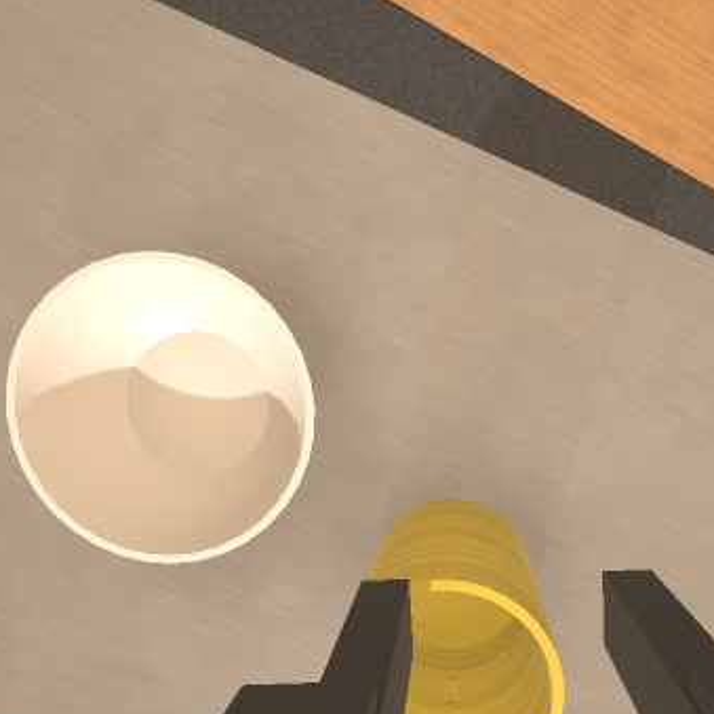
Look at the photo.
> Guess how far the bowl near column 161, row 407 is from the lens. I need it in cm. A rough figure will do. Answer in JSON.
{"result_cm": 26}
> How distant is the mug near column 470, row 658 from the point at column 462, row 169? I need it in cm. A rough figure will do. Answer in JSON.
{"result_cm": 19}
> Find which of the point at column 184, row 622 and the mug near column 470, row 658 lies farther from the camera. Answer in JSON.
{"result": "point at column 184, row 622"}
> is the point at column 504, row 289 closer than 10 cm to the camera
Answer in JSON.
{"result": false}
